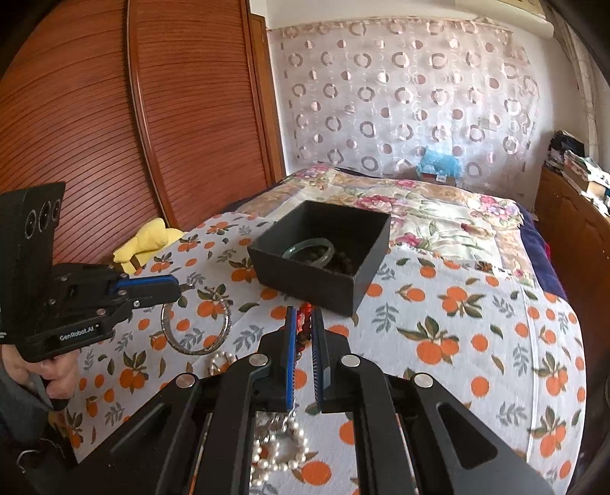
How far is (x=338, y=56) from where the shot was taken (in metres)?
1.42

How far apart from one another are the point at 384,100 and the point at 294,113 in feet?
2.81

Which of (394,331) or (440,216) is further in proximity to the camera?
(440,216)

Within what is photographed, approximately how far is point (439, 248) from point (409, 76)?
153.1cm

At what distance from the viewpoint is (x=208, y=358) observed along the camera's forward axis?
0.21 m

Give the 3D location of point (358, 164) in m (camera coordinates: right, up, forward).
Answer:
(0.492, 0.843, 1.981)

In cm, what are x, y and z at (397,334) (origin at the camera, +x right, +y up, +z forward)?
(9.0, -7.5, 20.6)

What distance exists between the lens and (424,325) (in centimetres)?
20.6

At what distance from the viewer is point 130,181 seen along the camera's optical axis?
26.80 inches

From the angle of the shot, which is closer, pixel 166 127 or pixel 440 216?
pixel 166 127

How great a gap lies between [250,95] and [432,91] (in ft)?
4.51

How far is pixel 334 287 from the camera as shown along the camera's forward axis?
0.21m

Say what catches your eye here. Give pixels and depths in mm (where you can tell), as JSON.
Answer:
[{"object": "pearl necklace", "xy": [278, 449]}, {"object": "black open box", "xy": [324, 251], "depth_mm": 302}, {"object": "wooden wardrobe", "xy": [114, 114]}, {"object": "yellow plush toy", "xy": [146, 239], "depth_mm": 582}, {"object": "silver patterned bangle", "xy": [198, 327]}, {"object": "red cord bracelet", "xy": [302, 320]}]

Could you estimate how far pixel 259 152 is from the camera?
4.115 ft

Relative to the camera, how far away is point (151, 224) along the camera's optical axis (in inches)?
24.02

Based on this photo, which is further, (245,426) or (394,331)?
(394,331)

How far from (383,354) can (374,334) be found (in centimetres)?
2.4

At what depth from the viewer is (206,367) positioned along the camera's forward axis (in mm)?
201
